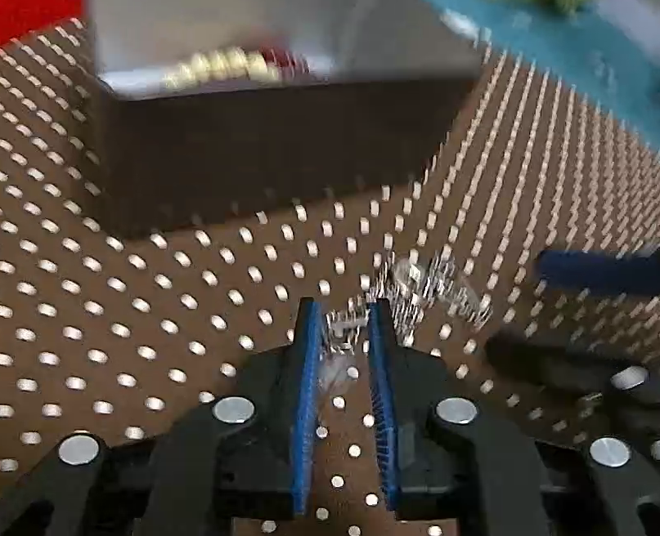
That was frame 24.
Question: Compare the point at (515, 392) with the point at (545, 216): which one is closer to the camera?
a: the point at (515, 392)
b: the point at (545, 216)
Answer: a

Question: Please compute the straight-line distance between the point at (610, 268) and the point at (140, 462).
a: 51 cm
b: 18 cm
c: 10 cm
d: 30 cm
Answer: b

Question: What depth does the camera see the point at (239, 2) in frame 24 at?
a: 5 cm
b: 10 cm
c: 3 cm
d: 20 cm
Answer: d

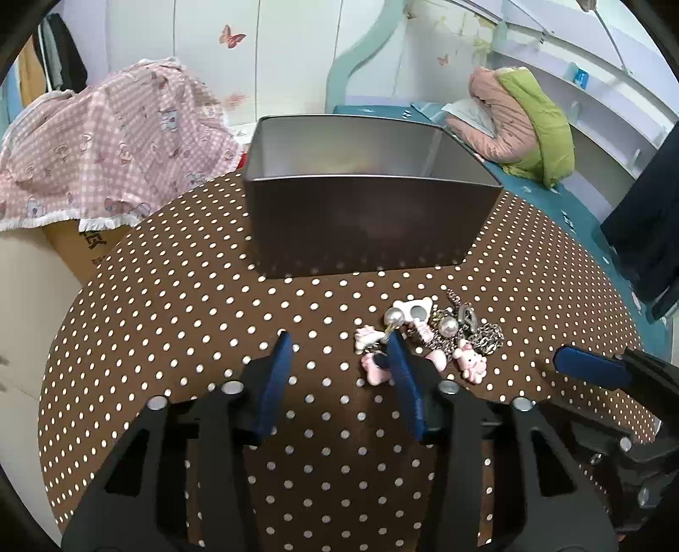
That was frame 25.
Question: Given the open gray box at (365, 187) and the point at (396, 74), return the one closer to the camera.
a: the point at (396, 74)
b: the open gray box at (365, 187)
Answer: b

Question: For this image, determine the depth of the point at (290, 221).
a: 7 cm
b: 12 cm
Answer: b

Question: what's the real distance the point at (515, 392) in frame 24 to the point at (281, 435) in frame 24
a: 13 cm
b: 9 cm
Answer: a

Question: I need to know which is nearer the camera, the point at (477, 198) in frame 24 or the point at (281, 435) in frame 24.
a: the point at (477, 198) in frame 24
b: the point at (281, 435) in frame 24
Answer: b

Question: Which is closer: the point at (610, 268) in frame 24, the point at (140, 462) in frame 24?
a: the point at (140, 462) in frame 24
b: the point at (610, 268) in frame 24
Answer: a

